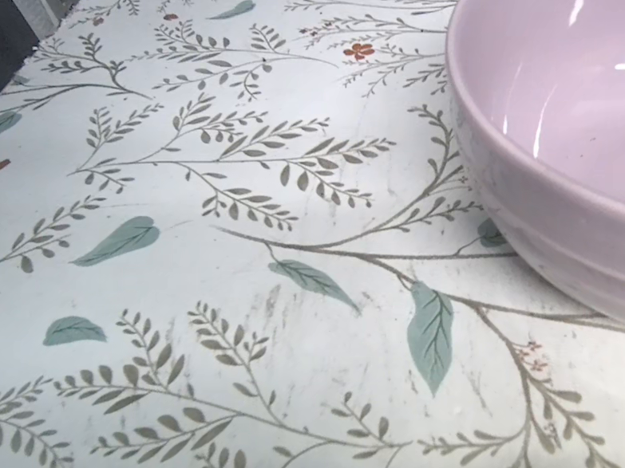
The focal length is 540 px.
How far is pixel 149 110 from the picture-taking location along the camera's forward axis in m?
0.294

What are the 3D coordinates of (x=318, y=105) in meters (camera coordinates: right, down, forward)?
(0.006, -0.055, 0.265)

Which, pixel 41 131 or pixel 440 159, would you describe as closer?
pixel 440 159

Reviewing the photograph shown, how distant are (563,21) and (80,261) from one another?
200mm

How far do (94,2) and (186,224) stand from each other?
21.4 cm

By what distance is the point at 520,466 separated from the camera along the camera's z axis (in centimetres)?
13.3

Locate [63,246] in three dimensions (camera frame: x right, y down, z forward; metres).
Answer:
(-0.092, 0.006, 0.242)

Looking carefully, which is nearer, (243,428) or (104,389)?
(243,428)

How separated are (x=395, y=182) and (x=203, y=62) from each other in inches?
5.64

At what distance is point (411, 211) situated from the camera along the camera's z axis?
20.6 cm

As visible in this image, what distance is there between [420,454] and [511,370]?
0.036 meters

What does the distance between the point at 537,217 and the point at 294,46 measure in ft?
0.701

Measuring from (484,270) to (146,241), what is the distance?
131mm

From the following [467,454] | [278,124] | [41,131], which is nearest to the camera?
[467,454]

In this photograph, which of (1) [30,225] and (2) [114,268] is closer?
(2) [114,268]

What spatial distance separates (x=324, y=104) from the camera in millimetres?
265

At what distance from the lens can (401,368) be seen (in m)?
0.164

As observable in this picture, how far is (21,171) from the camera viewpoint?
11.15 inches

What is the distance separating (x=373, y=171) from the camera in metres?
0.226

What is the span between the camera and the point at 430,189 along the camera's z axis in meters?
0.212

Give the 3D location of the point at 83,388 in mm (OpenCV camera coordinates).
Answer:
(-69, 47, 193)

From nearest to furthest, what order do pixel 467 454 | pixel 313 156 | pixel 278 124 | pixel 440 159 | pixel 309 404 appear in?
pixel 467 454, pixel 309 404, pixel 440 159, pixel 313 156, pixel 278 124

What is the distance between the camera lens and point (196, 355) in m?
0.189
